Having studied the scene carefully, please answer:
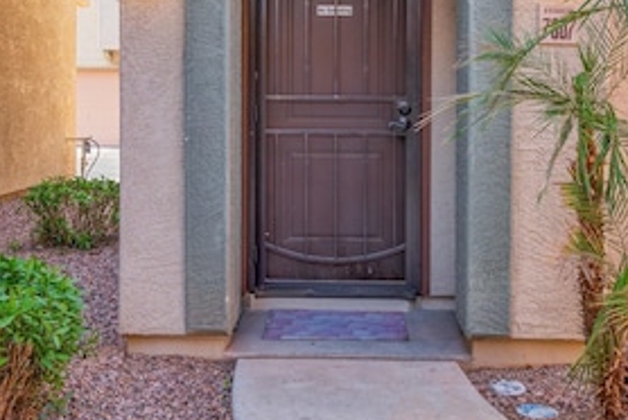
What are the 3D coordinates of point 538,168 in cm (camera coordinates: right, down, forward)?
(137, -26, 460)

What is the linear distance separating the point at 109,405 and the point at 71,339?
0.68 metres

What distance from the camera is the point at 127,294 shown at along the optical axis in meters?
4.85

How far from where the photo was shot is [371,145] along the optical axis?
5.67m

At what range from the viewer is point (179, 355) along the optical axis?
16.1ft

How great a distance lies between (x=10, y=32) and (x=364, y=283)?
724 centimetres

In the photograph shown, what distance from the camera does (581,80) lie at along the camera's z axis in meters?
3.60

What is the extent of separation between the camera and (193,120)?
466 centimetres

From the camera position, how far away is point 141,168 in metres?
4.73

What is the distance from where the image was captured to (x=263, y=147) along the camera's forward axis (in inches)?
224

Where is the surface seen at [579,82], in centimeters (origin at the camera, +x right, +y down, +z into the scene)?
(128, -62, 361)

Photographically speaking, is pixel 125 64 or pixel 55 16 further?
pixel 55 16

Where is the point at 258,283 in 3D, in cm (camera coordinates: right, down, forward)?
(-41, 52, 584)

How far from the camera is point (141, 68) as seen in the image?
183 inches

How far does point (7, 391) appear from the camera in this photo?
11.6 feet

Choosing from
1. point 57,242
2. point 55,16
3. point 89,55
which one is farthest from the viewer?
point 89,55

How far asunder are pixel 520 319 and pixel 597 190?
3.92 feet

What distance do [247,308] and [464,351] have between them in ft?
5.38

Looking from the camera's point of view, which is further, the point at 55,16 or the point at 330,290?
the point at 55,16

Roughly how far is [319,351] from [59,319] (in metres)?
1.78

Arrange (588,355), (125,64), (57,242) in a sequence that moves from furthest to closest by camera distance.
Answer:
1. (57,242)
2. (125,64)
3. (588,355)

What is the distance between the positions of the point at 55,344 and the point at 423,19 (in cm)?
333
